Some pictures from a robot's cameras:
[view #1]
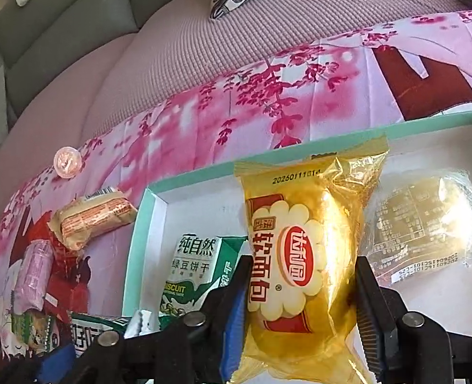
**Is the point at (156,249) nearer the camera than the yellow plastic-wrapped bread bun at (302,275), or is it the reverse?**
the yellow plastic-wrapped bread bun at (302,275)

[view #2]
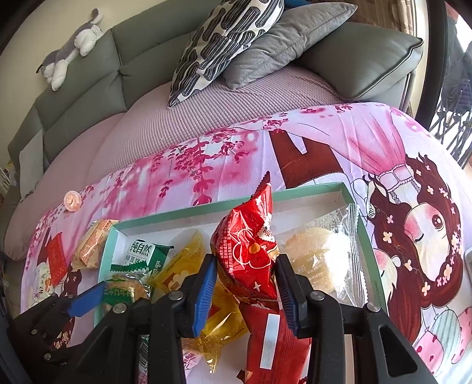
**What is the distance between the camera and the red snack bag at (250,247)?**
10.2 cm

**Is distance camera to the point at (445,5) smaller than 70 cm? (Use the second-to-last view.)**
yes

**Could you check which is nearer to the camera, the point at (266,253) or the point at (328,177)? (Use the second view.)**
the point at (266,253)

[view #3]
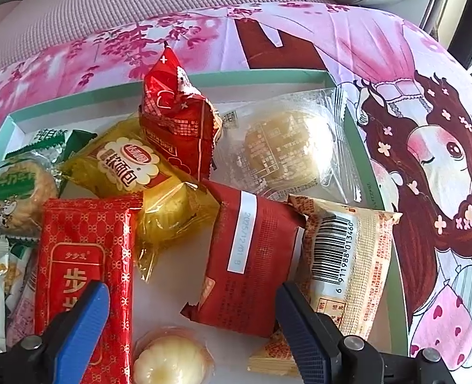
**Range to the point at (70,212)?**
12.8 cm

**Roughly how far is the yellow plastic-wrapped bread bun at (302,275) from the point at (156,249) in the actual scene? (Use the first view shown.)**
19.0 cm

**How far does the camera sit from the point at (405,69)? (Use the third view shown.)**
26.9 cm

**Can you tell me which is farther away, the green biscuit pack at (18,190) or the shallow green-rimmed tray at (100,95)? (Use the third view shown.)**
the shallow green-rimmed tray

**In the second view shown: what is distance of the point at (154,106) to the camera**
49.2 cm

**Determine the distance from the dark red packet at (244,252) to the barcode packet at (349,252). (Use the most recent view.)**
4.9 cm

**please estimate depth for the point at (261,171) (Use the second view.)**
24.5 cm

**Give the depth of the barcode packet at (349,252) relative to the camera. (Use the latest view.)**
12.5 cm

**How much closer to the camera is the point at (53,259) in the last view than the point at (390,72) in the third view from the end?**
11.8 cm

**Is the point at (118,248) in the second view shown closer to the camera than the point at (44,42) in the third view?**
yes

